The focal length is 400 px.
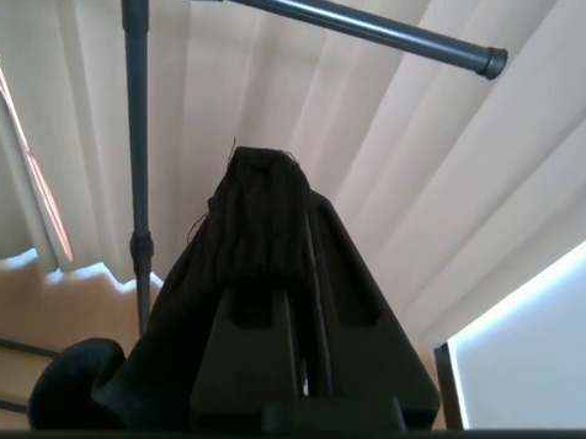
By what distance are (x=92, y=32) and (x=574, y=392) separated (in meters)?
1.320

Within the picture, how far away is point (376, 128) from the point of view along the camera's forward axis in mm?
847

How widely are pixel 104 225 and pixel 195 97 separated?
0.572 m

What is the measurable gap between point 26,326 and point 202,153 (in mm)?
849

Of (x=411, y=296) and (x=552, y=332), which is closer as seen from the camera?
(x=552, y=332)

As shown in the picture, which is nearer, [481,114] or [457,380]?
[481,114]

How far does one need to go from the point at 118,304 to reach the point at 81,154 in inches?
22.74

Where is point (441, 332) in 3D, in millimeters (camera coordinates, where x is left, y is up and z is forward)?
(-515, -397, 1450)

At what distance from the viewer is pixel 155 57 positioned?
78.0 cm

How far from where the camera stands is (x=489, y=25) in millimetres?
664

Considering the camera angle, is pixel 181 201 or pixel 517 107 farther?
pixel 181 201

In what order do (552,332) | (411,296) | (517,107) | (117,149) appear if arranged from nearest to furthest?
(517,107)
(117,149)
(552,332)
(411,296)

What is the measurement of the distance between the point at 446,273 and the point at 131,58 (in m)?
1.080

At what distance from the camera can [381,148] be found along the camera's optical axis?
2.895ft

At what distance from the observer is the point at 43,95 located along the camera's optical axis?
843 mm

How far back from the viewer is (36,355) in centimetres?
116.0

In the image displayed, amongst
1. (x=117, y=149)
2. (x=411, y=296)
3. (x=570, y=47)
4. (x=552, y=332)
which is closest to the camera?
(x=570, y=47)

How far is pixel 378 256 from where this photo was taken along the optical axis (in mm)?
1173

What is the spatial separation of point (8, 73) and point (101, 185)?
33.2 cm

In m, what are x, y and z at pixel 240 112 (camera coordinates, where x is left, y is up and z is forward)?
(0.121, 0.244, 0.908)

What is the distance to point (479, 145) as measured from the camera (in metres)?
0.856

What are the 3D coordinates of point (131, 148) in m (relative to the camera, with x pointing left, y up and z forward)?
(0.178, 0.079, 0.427)

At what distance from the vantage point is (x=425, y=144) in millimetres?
868
